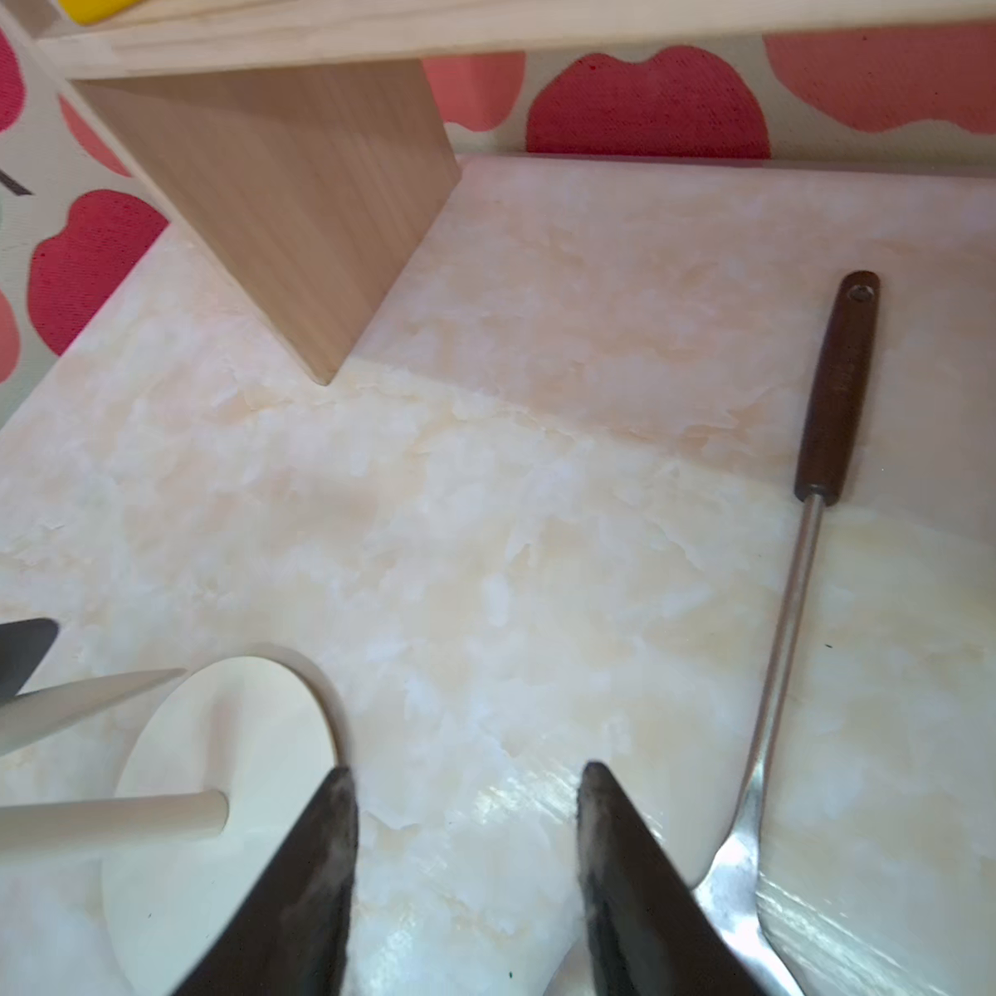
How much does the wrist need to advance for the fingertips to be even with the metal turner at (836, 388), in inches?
7.1
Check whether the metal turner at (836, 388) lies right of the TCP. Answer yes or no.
yes
